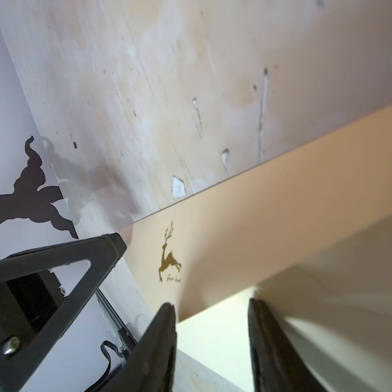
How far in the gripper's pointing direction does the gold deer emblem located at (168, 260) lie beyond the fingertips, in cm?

4.6 cm

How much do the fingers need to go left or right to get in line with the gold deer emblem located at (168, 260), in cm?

3.0 cm left

